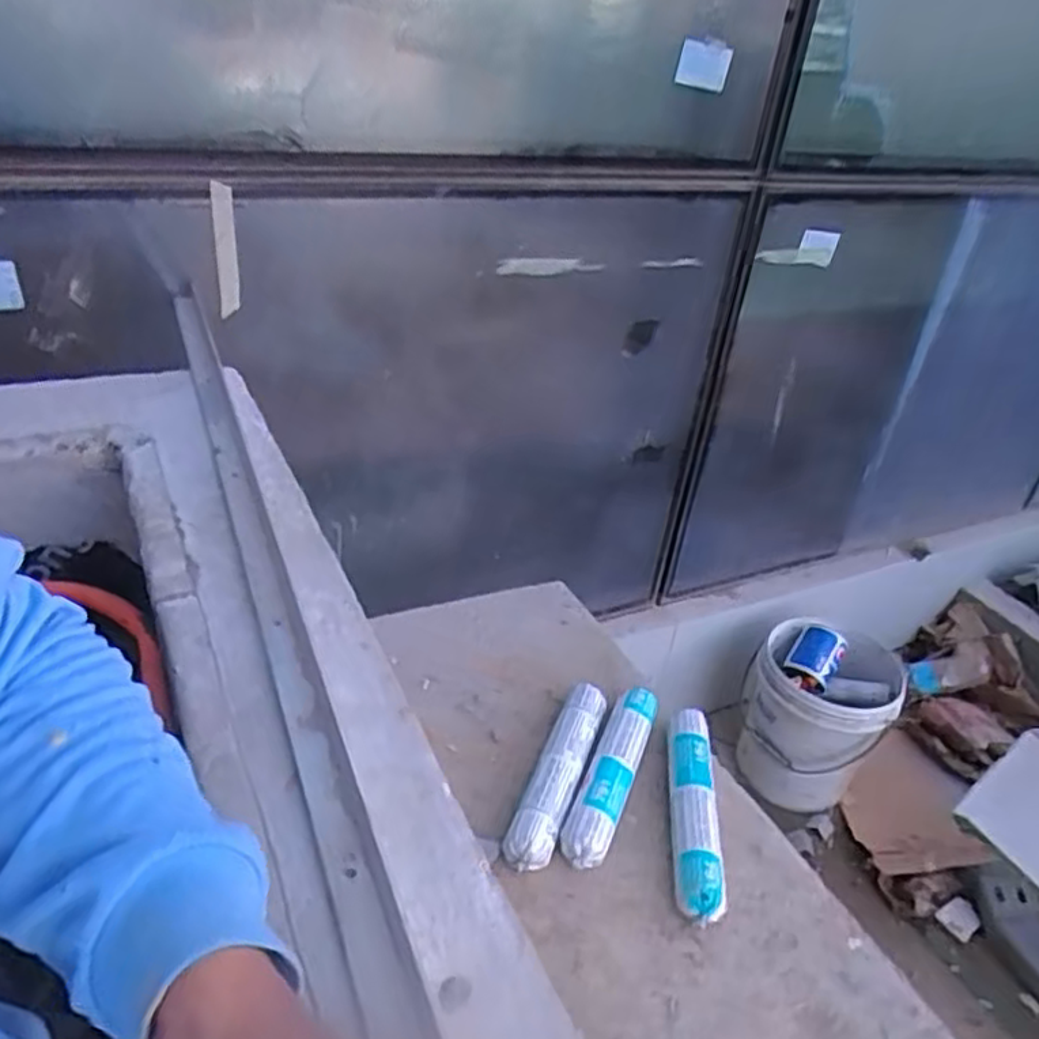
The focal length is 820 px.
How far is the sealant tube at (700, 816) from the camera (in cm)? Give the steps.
Opposite edges: (683, 709), (703, 924)
Real size ≈ 24.5 cm
Size in pixels = √((703 − 683)² + (924 − 709)²) = 216 px
Distance = focal length × real size / size in pixels = 820 × 24.5 / 216 = 93.0 cm
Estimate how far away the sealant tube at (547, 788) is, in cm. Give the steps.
Opposite edges: (595, 686), (517, 871)
Real size ≈ 23.2 cm
Size in pixels = √((595 − 517)² + (871 − 686)²) = 201 px
Distance = focal length × real size / size in pixels = 820 × 23.2 / 201 = 94.6 cm
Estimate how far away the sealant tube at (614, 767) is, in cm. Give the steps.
Opposite edges: (645, 688), (573, 868)
Real size ≈ 22.8 cm
Size in pixels = √((645 − 573)² + (868 − 688)²) = 194 px
Distance = focal length × real size / size in pixels = 820 × 22.8 / 194 = 96.4 cm
